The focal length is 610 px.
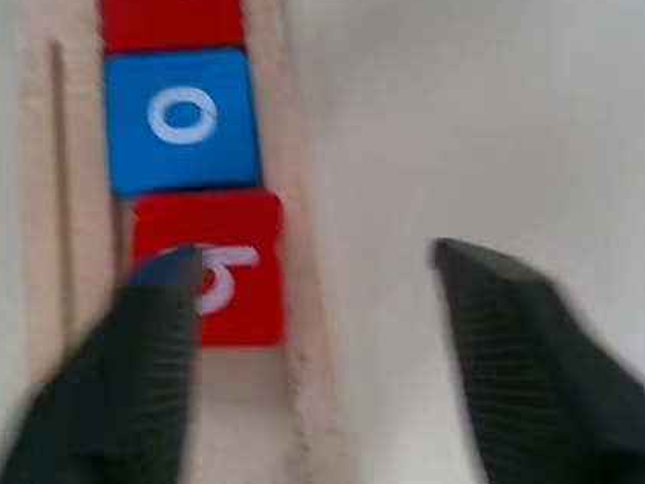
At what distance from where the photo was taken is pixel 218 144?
0.127 meters

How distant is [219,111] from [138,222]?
0.030m

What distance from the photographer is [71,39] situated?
0.136 m

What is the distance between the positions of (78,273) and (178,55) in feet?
0.171

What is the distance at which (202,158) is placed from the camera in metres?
0.126

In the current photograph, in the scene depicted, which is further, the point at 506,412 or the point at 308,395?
the point at 308,395

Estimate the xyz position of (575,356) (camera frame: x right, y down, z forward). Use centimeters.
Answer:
(2.8, 1.3, 6.9)

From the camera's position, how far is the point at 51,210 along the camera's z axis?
0.128 metres

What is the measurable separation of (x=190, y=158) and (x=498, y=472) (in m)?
0.084

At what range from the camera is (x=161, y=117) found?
127mm

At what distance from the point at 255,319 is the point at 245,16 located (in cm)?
7.2

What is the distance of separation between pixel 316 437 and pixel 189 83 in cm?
7.9

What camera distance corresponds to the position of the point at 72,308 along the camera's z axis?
0.415ft

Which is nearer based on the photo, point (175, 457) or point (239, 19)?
point (175, 457)

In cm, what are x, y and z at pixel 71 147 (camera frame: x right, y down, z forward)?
(-5.6, -2.1, 13.2)

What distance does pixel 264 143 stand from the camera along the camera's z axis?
13.4cm

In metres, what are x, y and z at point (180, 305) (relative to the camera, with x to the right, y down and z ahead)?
(-0.019, 0.008, 0.080)

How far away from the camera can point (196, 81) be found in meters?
0.129

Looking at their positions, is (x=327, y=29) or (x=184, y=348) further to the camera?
(x=327, y=29)

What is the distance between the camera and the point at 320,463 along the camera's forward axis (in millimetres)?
122
